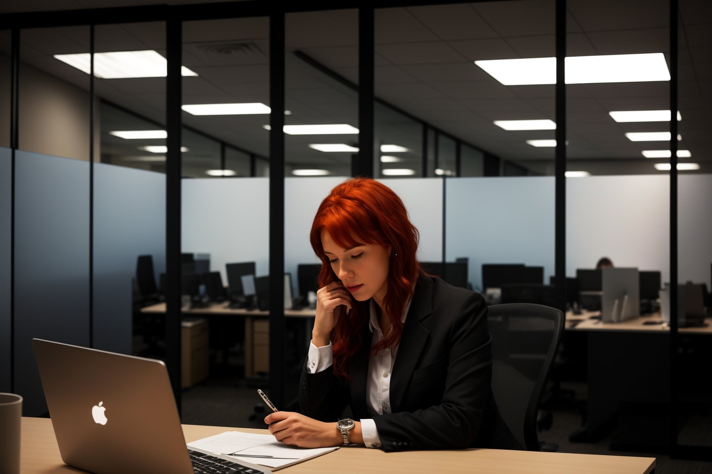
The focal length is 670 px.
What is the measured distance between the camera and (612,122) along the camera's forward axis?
17.8 ft

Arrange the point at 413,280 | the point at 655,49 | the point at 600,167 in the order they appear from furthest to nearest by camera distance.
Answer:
the point at 600,167 → the point at 655,49 → the point at 413,280

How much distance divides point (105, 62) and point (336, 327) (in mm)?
3249

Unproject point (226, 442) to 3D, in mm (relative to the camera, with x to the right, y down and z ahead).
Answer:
(-303, 484, 1564)

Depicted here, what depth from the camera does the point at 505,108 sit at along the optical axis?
5.11 m

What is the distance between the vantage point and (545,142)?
5.02 meters

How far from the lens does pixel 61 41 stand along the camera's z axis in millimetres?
4297

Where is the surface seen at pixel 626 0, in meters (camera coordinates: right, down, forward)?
(1.49, -1.30, 3.65)

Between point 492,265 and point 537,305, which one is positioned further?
point 492,265

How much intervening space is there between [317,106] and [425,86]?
96 cm

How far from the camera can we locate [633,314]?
5055 millimetres

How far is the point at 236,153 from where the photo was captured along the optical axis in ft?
16.1

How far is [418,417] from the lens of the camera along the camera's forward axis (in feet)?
4.95

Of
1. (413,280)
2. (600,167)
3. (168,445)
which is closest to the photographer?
(168,445)

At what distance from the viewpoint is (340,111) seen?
4418 mm

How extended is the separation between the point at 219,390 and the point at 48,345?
4230mm

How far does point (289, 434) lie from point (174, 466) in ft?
1.18

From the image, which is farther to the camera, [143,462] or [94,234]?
[94,234]

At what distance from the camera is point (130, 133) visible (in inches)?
174

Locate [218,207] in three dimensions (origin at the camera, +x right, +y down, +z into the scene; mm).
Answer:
(-958, -205, 4629)

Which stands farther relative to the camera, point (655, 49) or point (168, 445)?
point (655, 49)

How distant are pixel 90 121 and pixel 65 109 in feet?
0.68

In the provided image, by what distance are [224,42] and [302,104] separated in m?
0.64
